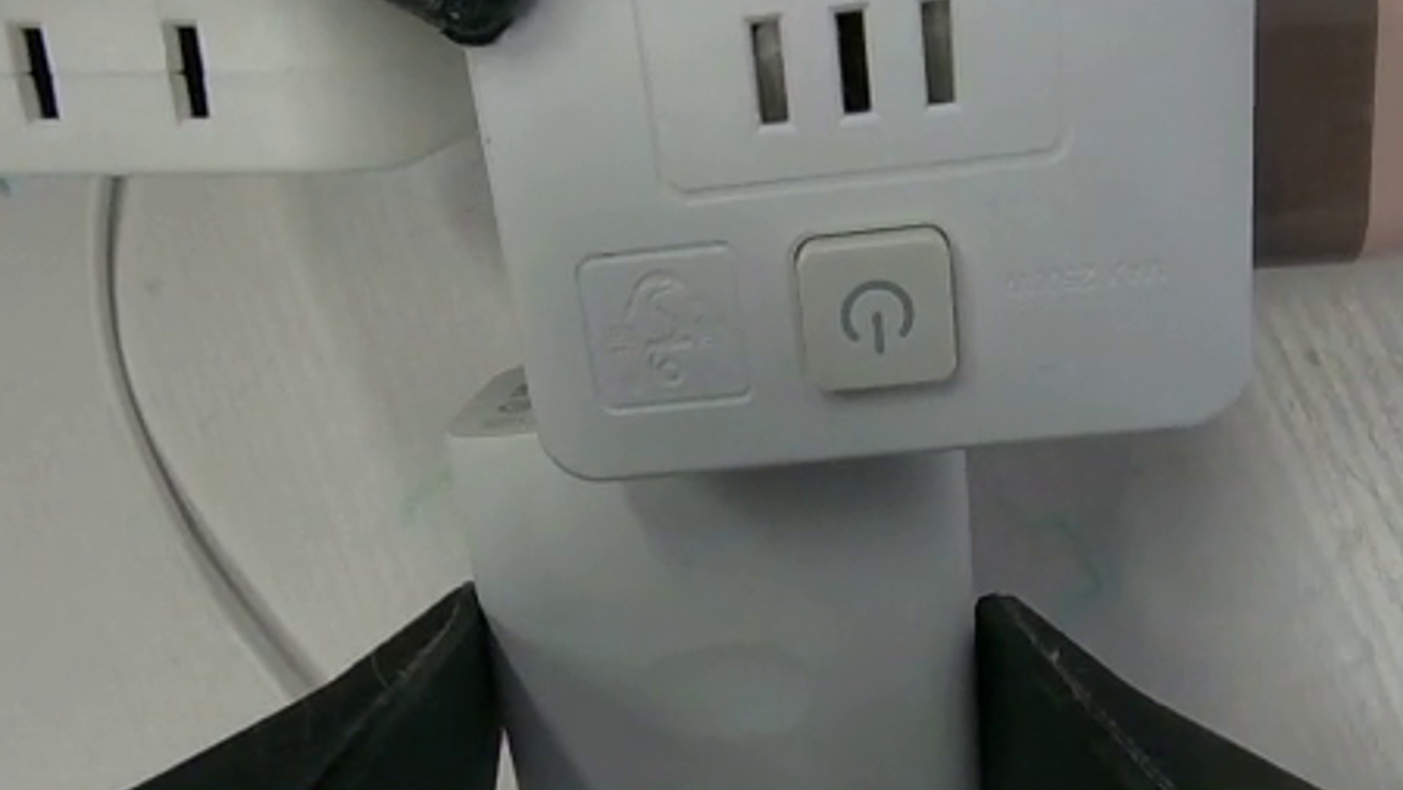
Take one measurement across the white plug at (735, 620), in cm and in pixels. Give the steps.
Actual size ≈ 5.1 cm
Edge pixels: (496, 633), (973, 608)
Size in the image = √((973 - 496)² + (633 - 608)²) = 478 px
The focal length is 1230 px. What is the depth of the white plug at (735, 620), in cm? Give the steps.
Distance = focal length · actual size / size in the image = 1230 · 5.1 / 478 = 13.1 cm
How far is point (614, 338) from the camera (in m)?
0.097
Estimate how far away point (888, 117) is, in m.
0.089
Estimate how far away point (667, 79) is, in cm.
8.9
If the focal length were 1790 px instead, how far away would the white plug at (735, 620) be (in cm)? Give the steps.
Distance = focal length · actual size / size in the image = 1790 · 5.1 / 478 = 19.1 cm
